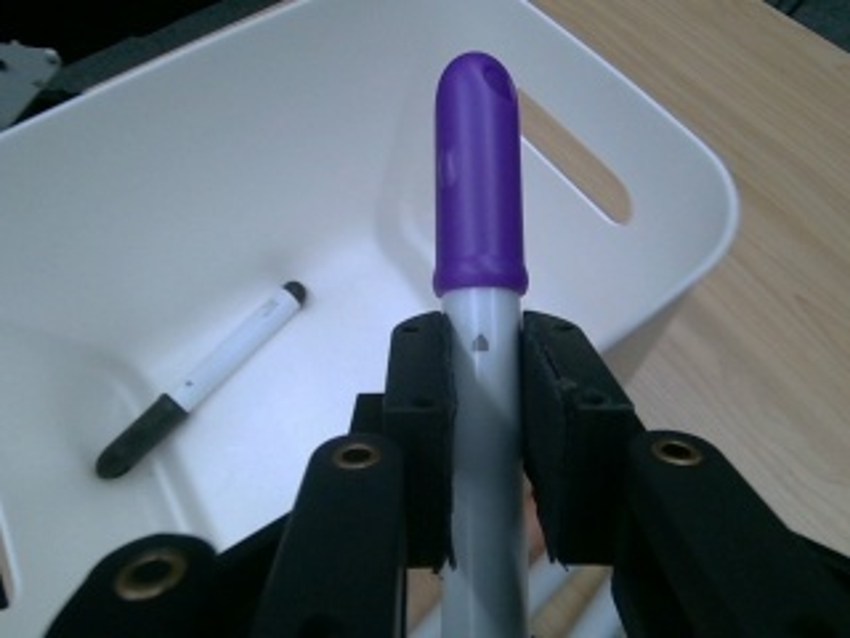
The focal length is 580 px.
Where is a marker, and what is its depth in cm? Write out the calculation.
Position in the image: (176, 405)
Edges: (99, 474), (303, 288)
Span in the image = √((303 - 99)² + (474 - 288)²) = 276 px
Physical span ≈ 13.1 cm
Distance from the camera = focal length · physical span / span in the image = 580 · 13.1 / 276 = 27.5 cm
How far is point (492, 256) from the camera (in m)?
0.10
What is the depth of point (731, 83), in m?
0.39
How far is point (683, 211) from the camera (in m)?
0.19
